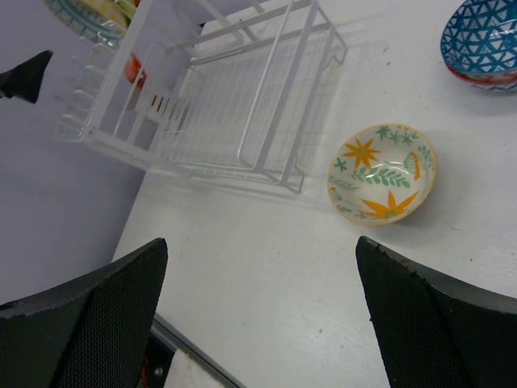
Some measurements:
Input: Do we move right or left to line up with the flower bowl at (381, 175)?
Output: right
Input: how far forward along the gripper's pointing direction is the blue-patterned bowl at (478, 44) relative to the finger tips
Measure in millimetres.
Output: 271 millimetres
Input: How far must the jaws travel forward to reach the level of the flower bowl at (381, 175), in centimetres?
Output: 19.2 centimetres
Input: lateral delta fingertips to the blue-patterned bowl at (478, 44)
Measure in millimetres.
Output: right by 237 millimetres
